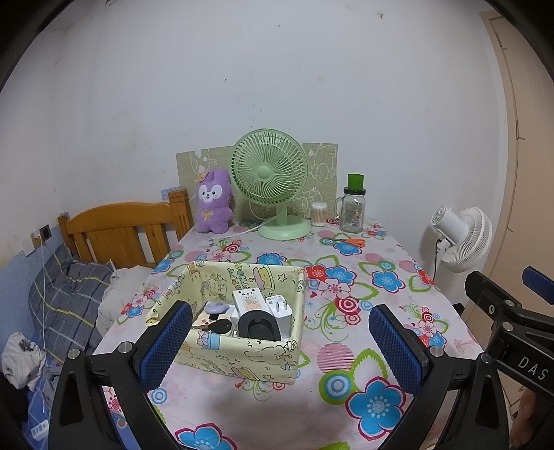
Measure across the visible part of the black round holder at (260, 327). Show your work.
True size ≈ 5.4 cm
Edges: (237, 323), (278, 326)
Apparent size = √((278 - 237)² + (326 - 323)²) = 41 px
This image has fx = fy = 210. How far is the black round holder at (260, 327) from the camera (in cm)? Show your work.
Distance = focal length · true size / apparent size = 210 · 5.4 / 41 = 27.7 cm
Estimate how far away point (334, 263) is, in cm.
52.0
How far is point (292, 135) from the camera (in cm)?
68.3
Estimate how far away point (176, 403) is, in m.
0.205
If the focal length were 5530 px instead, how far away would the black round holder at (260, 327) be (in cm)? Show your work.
Distance = focal length · true size / apparent size = 5530 · 5.4 / 41 = 728.3 cm
